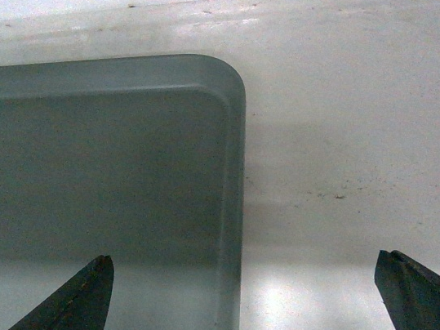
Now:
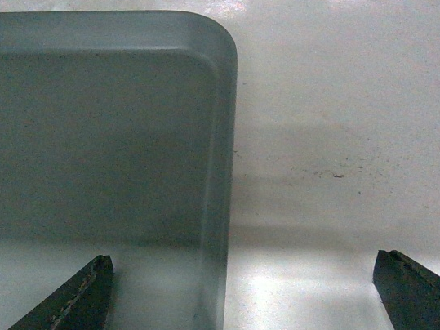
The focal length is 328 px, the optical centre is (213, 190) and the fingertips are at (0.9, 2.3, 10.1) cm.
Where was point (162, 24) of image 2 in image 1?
[177, 65]
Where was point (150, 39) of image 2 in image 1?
[167, 79]
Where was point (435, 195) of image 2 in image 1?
[429, 212]
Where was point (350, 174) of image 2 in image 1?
[350, 195]
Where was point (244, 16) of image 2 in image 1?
[252, 51]
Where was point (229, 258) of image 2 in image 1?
[242, 272]
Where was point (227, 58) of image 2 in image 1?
[236, 93]
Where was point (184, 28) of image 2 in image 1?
[197, 68]
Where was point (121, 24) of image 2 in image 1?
[143, 68]
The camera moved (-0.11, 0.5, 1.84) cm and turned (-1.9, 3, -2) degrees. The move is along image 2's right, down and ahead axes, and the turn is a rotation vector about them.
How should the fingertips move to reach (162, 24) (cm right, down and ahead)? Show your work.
Same point in image 1: (177, 65)
Lens distortion: small
Without the rotation = (177, 65) rotated by (1.9, -3, 2) degrees = (164, 50)
Disparity in y = 50 − 24 = 26 px
Pixels from centre = 50 − 190 = -140 px
Depth = (focal length × move down − pixels from centre × move ahead) / disparity = (328 × 0.5 − (-140) × 1.84) / 26 = (164 − (-257.6)) / 26 = 421.6 / 26 = 16.2 cm
Right of the camera = (x − centre x) × depth / focal length = (162 − 213) × 16.2 / 328 = -2.5 cm
Down from the camera = (y − centre y) × depth / focal length = (24 − 190) × 16.2 / 328 = -8.2 cm
From the fingertips = (right, down, depth) − fingertips = (-2.5, -8.2, 16.2) − (0.9, 2.3, 10.1) = (-3.4, -10.5, 6.1) cm
Between the fingers? no
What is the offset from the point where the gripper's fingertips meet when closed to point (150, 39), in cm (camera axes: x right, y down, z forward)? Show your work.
Same point in image 1: (167, 79)
Lens distortion: small
Without the rotation = (167, 79) rotated by (1.9, -3, 2) degrees = (153, 64)
Disparity in y = 64 − 39 = 25 px
Pixels from centre = 64 − 190 = -126 px
Depth = (focal length × move down − pixels from centre × move ahead) / disparity = (328 × 0.5 − (-126) × 1.84) / 25 = (164 − (-231.84)) / 25 = 395.84 / 25 = 15.8 cm
Right of the camera = (x − centre x) × depth / focal length = (150 − 213) × 15.8 / 328 = -3.0 cm
Down from the camera = (y − centre y) × depth / focal length = (39 − 190) × 15.8 / 328 = -7.3 cm
From the fingertips = (right, down, depth) − fingertips = (-3.0, -7.3, 15.8) − (0.9, 2.3, 10.1) = (-3.9, -9.6, 5.7) cm
Between the fingers? no
